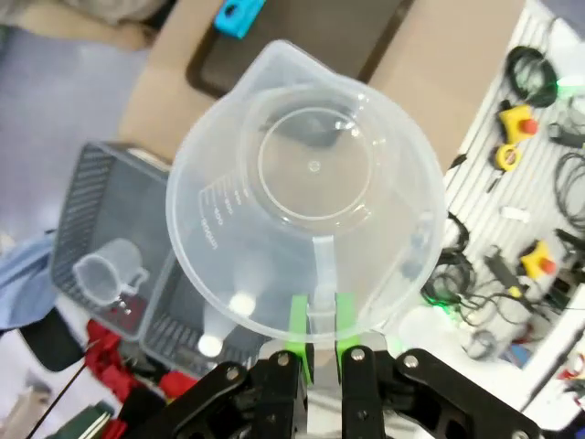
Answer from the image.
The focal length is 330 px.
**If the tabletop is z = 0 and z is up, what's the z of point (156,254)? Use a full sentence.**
Point (156,254) is 1.7 centimeters above the tabletop.

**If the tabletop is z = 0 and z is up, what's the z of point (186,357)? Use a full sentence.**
Measured up from the tabletop, point (186,357) is at 11.0 centimeters.

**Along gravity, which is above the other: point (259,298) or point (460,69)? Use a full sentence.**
Of point (259,298) and point (460,69), point (259,298) is higher.

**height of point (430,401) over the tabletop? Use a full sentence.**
Measured up from the tabletop, point (430,401) is at 52.3 centimeters.

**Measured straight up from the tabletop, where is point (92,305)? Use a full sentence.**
Point (92,305) is 12.6 centimeters above the tabletop.

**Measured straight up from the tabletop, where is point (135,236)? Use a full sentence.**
Measured up from the tabletop, point (135,236) is at 1.6 centimeters.

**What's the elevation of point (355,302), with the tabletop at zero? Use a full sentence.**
Point (355,302) is 47.7 centimeters above the tabletop.

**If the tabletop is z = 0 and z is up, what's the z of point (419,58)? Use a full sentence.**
Point (419,58) is 0.0 centimeters above the tabletop.

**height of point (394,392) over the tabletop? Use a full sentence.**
Measured up from the tabletop, point (394,392) is at 51.4 centimeters.

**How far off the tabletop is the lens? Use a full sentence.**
The lens's height over the tabletop is 58.9 centimeters.

